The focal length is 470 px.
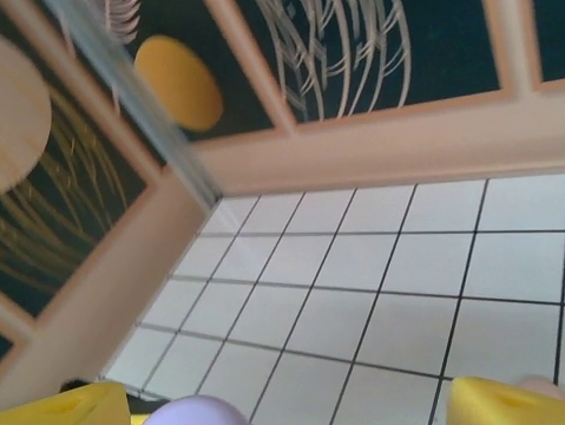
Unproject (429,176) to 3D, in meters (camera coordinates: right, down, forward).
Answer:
(0.219, -0.053, 0.697)

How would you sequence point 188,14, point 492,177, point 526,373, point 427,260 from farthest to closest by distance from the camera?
point 188,14, point 492,177, point 427,260, point 526,373

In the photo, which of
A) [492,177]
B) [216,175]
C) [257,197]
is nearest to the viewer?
[492,177]

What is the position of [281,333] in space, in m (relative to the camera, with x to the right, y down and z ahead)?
(-0.002, 0.159, 0.605)

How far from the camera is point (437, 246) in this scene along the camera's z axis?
0.593 meters

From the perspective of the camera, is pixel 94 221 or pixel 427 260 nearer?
pixel 427 260

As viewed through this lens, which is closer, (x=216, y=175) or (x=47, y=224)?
(x=47, y=224)

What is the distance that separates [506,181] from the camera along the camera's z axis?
620mm

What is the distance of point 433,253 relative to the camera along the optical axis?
1.921ft

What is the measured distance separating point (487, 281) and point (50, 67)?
2.326 ft

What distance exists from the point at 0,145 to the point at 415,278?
0.613m

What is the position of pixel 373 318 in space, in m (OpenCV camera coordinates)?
(0.109, 0.127, 0.556)

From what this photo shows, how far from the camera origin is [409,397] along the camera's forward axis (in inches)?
18.22

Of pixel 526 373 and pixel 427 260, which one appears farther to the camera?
pixel 427 260

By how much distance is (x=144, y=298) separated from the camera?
811 mm

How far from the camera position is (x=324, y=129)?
2.446 ft

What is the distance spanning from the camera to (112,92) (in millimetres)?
827

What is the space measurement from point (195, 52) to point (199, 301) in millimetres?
394

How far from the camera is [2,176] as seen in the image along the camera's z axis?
2.223 feet

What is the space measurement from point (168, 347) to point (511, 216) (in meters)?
0.505

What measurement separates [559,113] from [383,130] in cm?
22.6

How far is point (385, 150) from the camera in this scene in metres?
0.723

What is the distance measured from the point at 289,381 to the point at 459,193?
34.2 centimetres
